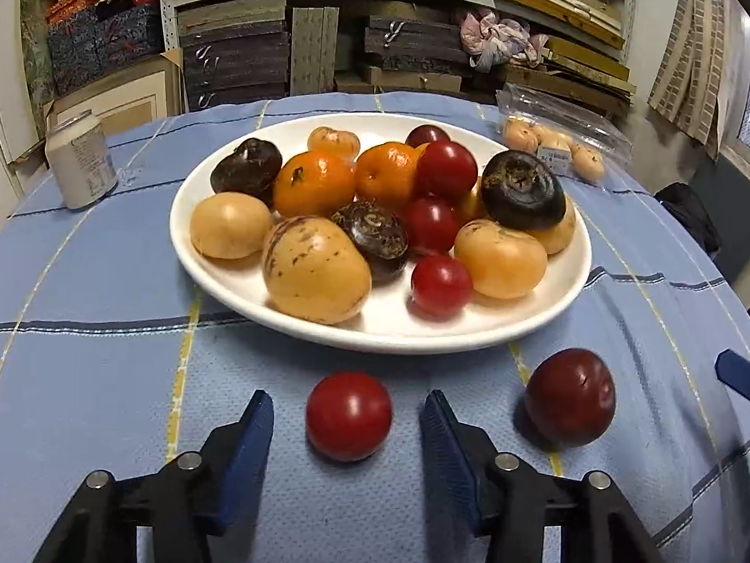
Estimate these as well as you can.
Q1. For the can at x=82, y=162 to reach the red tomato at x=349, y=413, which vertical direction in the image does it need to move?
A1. down

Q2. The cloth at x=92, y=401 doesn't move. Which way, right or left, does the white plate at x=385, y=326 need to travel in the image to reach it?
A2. left

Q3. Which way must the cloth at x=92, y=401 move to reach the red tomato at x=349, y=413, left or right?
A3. right

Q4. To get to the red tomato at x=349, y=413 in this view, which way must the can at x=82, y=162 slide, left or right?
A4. right

